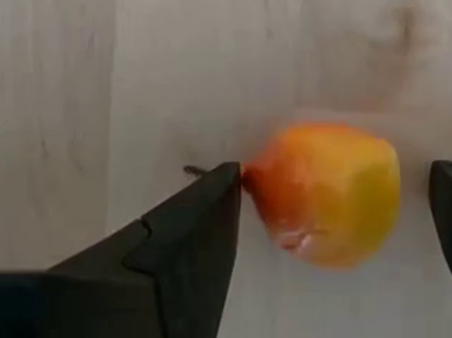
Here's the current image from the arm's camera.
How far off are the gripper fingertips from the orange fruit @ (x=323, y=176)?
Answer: The gap is 1.3cm.
